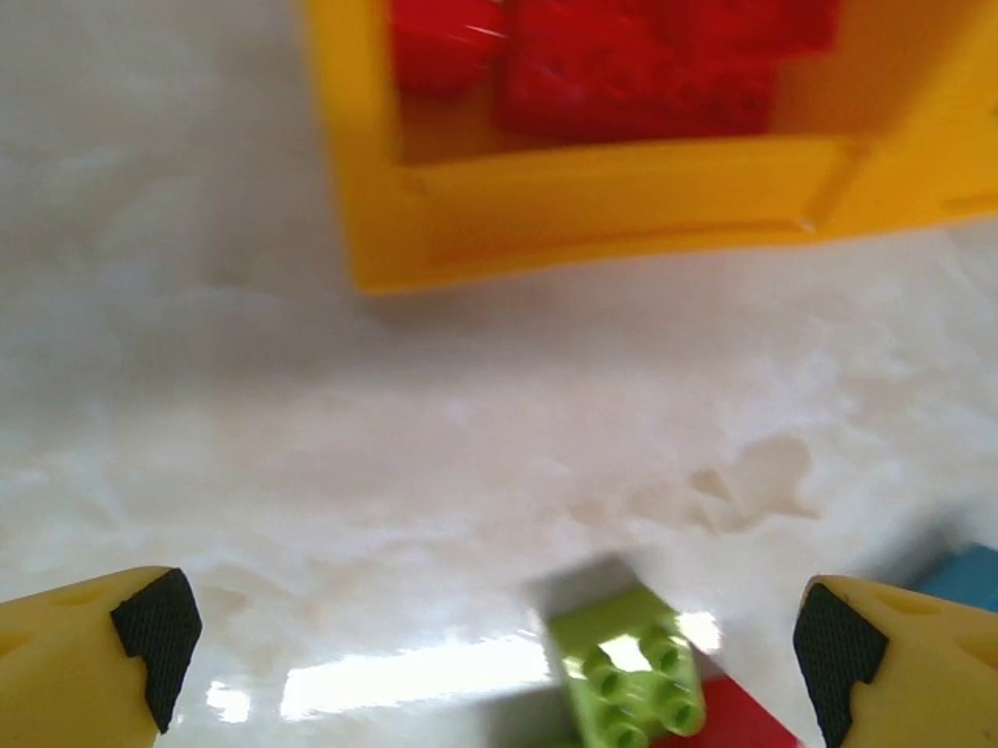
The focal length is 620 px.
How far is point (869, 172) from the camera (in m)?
0.129
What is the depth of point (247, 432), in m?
0.149
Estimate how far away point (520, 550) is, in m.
0.166
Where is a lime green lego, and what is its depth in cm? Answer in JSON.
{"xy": [629, 666], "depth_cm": 15.3}
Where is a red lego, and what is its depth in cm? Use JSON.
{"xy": [445, 39], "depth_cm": 12.1}
